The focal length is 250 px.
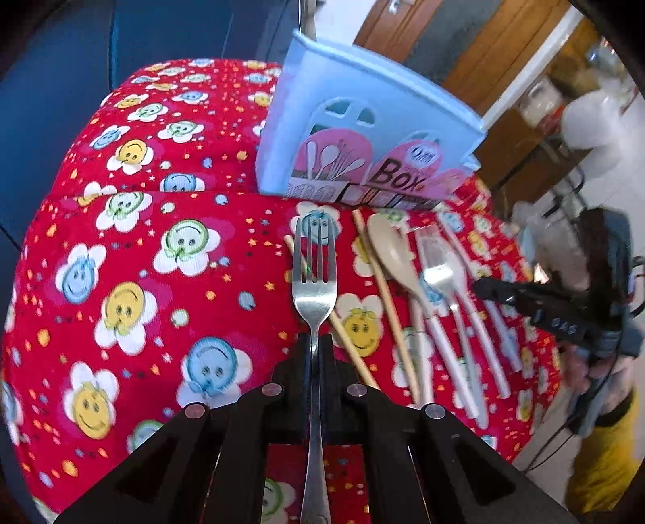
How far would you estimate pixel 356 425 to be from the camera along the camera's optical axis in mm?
70

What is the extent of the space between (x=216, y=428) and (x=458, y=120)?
0.208m

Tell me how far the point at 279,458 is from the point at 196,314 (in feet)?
0.278

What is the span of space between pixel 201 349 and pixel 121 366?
1.84 inches

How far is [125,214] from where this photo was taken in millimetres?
122

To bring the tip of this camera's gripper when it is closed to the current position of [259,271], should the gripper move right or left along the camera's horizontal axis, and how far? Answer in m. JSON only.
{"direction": "left", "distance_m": 0.032}

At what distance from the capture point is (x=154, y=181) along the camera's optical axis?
15.0 centimetres

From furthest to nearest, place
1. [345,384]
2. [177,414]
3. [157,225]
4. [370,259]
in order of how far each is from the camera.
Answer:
1. [370,259]
2. [157,225]
3. [345,384]
4. [177,414]

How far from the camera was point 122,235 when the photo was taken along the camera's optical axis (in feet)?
0.383

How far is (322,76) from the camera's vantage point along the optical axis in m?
0.096

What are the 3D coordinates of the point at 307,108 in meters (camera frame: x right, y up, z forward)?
(-0.005, 0.092, 0.114)

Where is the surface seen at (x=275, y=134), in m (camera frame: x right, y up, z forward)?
(-0.026, 0.089, 0.136)

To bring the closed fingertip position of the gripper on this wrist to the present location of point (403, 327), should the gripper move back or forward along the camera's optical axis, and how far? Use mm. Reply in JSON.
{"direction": "forward", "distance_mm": 25}

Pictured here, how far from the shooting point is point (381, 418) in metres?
0.066

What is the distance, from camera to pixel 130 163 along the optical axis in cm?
14.1

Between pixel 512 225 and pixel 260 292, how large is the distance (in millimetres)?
655

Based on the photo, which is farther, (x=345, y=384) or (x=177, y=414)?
(x=345, y=384)

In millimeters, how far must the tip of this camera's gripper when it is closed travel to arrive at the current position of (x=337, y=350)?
14

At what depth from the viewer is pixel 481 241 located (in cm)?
24.7

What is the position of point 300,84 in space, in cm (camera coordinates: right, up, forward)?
(-0.8, 10.1, 10.3)

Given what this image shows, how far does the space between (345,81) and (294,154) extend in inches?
2.26

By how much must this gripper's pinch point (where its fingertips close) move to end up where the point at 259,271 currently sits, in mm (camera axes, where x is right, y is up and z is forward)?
(-32, 37, 7)

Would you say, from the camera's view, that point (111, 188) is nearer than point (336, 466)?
No

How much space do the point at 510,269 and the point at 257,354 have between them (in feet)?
1.034

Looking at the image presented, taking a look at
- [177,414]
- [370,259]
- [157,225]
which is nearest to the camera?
[177,414]

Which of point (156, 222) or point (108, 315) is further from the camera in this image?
point (156, 222)

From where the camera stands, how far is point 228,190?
0.175 meters
